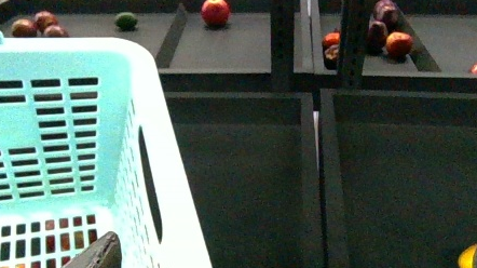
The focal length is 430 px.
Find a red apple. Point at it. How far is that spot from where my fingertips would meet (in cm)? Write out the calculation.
Where the fingertips would meet: at (295, 251), depth ≈ 10.0 cm
Red apple: at (215, 11), depth ≈ 137.5 cm
Ahead = object depth - fingertip depth = 137.5 - 10.0 = 127.5 cm
Right of the fingertips ≈ -15.6 cm
Down from the fingertips ≈ -48.0 cm
Distance = √(ahead² + right² + down²) = √(127.5² + (-15.6)² + (-48.0)²) = 137.1 cm
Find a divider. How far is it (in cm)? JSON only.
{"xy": [317, 248], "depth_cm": 55.2}
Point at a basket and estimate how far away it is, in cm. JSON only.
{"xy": [46, 161], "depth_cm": 40.5}
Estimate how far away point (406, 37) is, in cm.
113.3
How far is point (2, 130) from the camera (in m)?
0.372
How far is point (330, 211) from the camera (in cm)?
59.1
